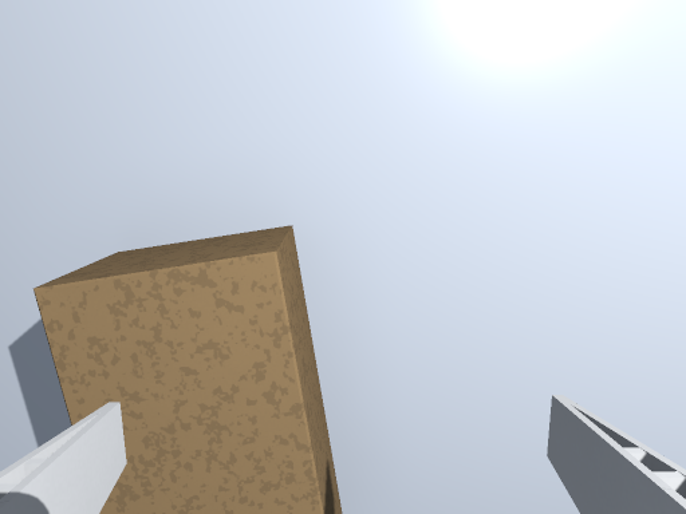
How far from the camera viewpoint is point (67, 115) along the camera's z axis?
0.677 ft

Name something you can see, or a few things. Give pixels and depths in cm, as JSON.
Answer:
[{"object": "box", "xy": [198, 374], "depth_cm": 16.1}]

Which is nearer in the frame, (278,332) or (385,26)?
(278,332)

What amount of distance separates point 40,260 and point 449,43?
0.640 ft

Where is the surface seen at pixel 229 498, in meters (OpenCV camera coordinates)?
(-0.038, 0.081, 0.170)

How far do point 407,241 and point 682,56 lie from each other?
0.135 meters

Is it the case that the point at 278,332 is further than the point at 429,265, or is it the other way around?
the point at 429,265

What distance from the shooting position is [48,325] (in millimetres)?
157

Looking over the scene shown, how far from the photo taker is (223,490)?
16.9 centimetres

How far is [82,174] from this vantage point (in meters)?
0.211

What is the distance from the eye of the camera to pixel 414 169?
213 mm

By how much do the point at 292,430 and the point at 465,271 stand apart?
0.104 m

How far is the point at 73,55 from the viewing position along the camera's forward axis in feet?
0.663

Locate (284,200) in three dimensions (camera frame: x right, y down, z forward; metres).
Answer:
(-0.025, -0.024, 0.215)

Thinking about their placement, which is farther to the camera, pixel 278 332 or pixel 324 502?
pixel 324 502

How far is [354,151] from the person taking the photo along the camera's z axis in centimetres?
21.1

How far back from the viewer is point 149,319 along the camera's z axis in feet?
0.516

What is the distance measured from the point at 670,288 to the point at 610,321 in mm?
30
